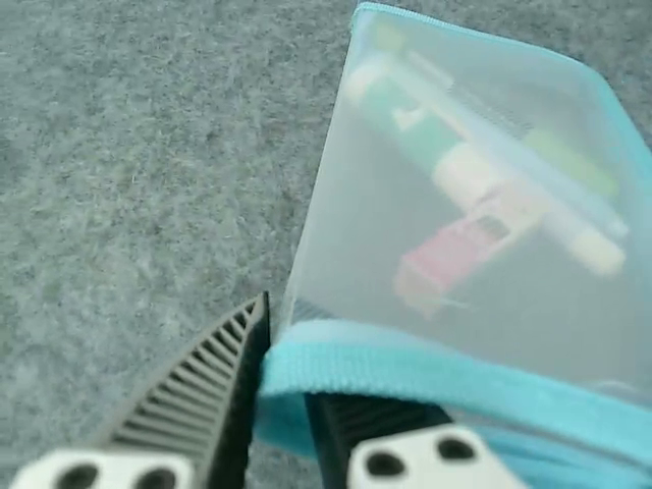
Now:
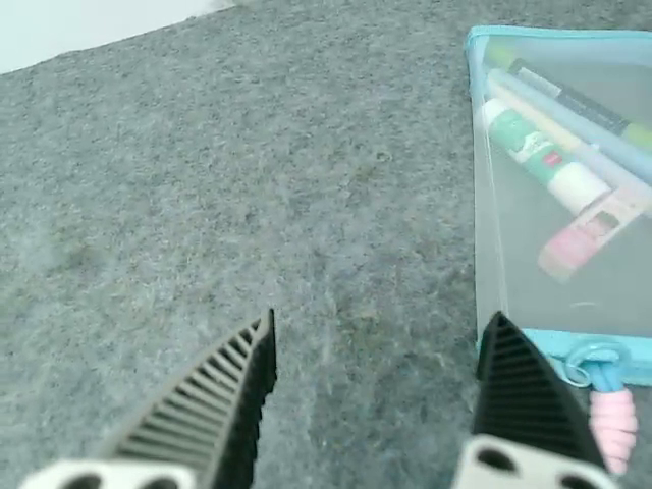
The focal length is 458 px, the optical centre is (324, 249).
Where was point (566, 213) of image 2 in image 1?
moved
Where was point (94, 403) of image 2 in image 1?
[6, 338]
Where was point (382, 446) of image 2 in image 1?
hidden
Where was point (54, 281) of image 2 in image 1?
out of view
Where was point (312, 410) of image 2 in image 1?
hidden
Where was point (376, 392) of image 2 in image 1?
hidden
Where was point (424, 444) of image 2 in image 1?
hidden
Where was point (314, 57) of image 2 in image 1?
out of view
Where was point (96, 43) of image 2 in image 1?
out of view
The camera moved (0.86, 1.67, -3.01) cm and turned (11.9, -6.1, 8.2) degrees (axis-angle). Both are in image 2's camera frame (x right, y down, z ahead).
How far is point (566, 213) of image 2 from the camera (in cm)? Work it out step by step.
Same point in image 1: it moved, so can't triangulate
Estimated depth ≈ 21.3 cm
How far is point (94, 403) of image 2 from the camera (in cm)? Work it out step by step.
Same point in image 1: (6, 338)
Lens distortion: small
Corrected for the turn = (6, 338) rotated by (-11.9, 6.1, -8.2) degrees = (76, 475)
Shift in y = 475 - 403 = 72 px
Pixels from centre = 475 - 249 = 226 px
Depth = (focal length · move down - pixels from centre · move ahead) / shift = (458 · 1.67 - 226 · (-3.01)) / 72 = (764.86 - (-680.26)) / 72 = 1445.12 / 72 = 20.1 cm
